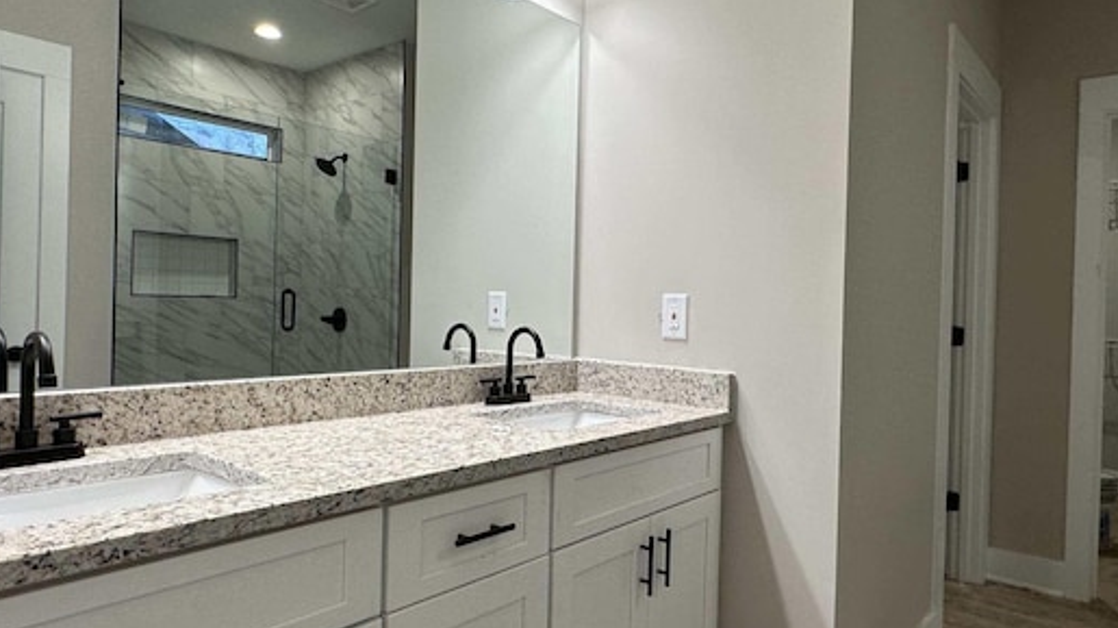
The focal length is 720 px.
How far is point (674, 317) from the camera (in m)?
2.04
